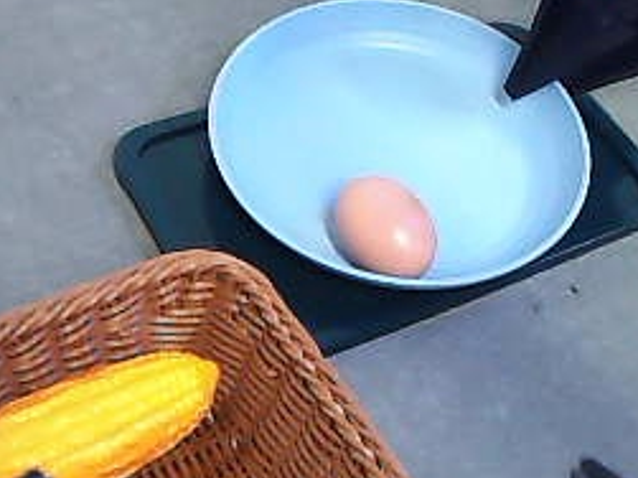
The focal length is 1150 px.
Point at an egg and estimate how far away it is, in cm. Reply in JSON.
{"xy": [385, 232], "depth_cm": 55.0}
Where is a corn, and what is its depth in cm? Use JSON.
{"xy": [108, 420], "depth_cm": 45.0}
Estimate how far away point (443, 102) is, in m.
0.660
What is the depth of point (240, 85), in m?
0.625
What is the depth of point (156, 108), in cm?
64.0
